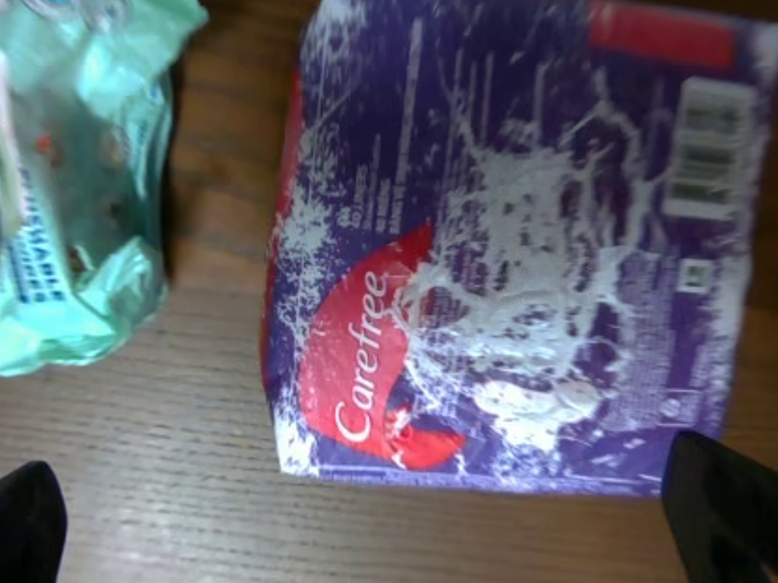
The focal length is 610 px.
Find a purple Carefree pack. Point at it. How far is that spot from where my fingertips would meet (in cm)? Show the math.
Where the fingertips would meet: pixel (343, 503), depth: about 9.5 cm
Purple Carefree pack: pixel (520, 244), depth: about 13.8 cm
Forward = object depth - fingertip depth = 13.8 - 9.5 = 4.3 cm
Right of the fingertips: about 4.0 cm
Down from the fingertips: about -4.3 cm
Total distance = sqrt(forward^2 + right^2 + down^2) = sqrt(4.3^2 + 4.0^2 + (-4.3)^2) = 7.3 cm
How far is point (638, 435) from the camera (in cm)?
15.3
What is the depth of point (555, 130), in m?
0.139
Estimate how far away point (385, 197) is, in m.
0.140
